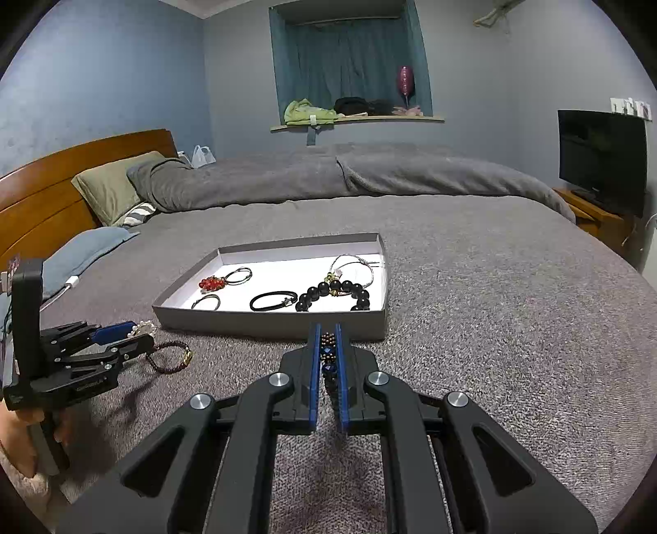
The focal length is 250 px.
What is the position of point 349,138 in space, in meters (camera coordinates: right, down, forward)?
(0.220, -1.201, 2.089)

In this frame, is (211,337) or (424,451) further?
(211,337)

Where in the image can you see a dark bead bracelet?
(329,349)

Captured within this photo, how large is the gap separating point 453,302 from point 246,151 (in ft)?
8.206

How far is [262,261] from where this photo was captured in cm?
42.7

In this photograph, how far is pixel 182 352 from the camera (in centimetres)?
24.4

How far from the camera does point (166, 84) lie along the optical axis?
4.528 ft

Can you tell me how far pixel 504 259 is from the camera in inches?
12.53

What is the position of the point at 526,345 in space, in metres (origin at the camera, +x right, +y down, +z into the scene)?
(0.190, 0.072, 0.175)

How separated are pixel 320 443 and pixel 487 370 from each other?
144 millimetres

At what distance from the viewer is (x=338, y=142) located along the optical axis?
2120mm

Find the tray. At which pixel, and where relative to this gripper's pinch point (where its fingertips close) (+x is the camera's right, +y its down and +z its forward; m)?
(271, 325), offset (-0.054, 0.018, 0.111)

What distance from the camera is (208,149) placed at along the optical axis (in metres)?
1.947

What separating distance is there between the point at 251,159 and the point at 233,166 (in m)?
0.152

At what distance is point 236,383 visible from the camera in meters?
0.200

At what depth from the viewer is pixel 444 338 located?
0.212m

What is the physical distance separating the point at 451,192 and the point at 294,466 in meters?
0.774

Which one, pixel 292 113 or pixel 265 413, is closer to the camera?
pixel 265 413

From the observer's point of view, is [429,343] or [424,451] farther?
[429,343]

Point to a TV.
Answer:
[602,156]

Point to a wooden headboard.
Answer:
(62, 193)
